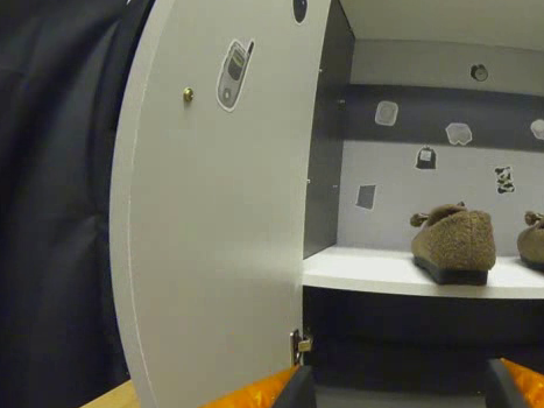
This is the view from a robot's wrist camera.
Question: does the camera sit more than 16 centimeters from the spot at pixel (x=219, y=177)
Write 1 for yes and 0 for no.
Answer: 1

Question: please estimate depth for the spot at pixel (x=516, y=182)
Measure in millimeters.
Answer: Approximately 584 millimeters

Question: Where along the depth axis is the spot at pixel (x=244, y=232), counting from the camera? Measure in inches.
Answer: Approximately 12 inches

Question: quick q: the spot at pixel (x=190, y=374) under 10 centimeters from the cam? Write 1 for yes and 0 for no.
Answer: 0

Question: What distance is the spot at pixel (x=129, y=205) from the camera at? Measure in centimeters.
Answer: Approximately 18 centimeters

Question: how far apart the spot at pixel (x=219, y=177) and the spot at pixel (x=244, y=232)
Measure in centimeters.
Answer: Approximately 6 centimeters

